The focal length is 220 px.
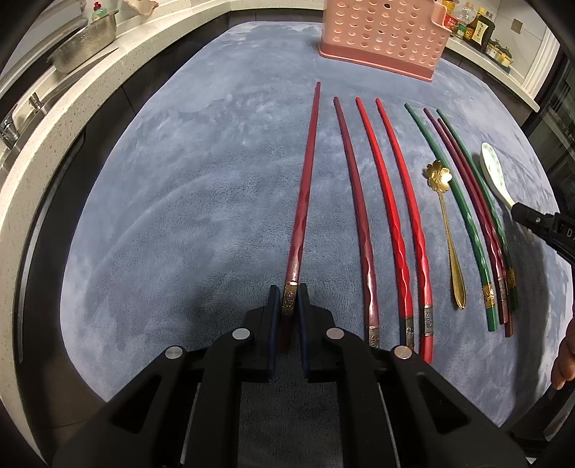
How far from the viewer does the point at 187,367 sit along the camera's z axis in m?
0.058

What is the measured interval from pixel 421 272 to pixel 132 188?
0.228 meters

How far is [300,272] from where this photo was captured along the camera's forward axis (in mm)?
127

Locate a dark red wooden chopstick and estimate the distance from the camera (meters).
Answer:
(307, 172), 0.152 meters

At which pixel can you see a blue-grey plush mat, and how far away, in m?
[179,215], 0.139 m

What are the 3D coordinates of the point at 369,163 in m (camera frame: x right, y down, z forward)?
(0.064, -0.054, 0.157)

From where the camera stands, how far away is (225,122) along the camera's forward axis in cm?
17.4

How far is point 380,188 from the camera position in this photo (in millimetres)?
149

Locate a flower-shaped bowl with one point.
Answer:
[449,230]

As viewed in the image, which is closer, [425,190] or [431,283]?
[431,283]

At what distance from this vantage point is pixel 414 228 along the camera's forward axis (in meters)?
0.134

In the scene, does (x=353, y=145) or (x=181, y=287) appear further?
(x=353, y=145)

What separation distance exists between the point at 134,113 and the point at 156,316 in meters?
0.336

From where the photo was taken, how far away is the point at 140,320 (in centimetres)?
11.3

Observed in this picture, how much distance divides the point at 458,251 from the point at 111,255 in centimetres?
26.2

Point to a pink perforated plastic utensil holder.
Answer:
[384, 32]

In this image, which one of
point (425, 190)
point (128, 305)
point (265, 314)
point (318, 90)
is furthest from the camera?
point (318, 90)

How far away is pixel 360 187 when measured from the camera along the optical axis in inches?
5.71

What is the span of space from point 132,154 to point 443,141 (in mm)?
316

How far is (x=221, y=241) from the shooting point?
0.436 feet

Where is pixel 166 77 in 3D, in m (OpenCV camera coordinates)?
(-0.237, -0.303, 0.301)
